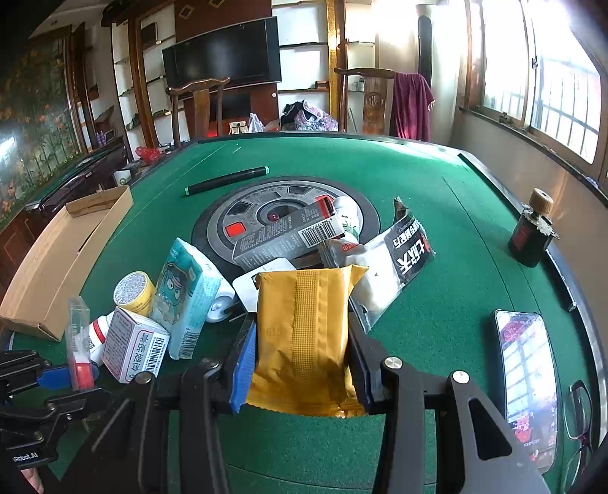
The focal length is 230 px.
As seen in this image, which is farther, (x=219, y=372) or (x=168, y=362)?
(x=168, y=362)

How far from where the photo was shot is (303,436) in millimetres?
111

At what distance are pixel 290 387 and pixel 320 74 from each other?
233.7 centimetres

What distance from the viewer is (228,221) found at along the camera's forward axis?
279 mm

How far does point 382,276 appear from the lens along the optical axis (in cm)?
15.6

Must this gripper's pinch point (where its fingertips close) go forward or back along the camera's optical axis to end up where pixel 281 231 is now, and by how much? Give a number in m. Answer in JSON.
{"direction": "forward", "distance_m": 0.054}

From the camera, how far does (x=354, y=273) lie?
0.402 feet

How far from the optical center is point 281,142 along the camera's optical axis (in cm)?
54.3

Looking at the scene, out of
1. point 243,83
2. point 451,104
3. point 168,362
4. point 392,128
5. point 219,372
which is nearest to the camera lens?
point 219,372

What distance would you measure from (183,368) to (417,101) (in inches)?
50.64

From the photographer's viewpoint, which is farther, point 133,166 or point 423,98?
point 133,166

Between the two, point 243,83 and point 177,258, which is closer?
point 177,258

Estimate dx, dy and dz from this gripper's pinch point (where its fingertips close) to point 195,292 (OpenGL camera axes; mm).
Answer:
(-67, 15, -4)

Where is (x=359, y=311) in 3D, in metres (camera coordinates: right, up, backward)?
(0.040, -0.037, -0.156)

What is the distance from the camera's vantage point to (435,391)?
63 millimetres

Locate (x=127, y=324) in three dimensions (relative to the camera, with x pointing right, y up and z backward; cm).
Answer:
(-11.4, -4.4, -11.7)

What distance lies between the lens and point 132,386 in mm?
56

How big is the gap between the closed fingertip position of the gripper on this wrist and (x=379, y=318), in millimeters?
73

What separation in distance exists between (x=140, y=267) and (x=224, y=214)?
12.9cm

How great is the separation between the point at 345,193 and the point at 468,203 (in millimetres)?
209

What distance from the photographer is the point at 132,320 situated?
0.389 ft

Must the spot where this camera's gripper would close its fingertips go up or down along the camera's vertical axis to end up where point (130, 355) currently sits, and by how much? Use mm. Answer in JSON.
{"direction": "down", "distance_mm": 27}

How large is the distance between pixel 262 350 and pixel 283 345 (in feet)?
0.03

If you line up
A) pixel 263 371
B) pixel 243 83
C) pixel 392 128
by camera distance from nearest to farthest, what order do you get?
1. pixel 263 371
2. pixel 392 128
3. pixel 243 83

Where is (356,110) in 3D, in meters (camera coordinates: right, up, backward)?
(0.495, 1.334, -1.782)

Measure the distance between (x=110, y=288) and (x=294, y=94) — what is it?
7.445ft

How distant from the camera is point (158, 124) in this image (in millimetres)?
2123
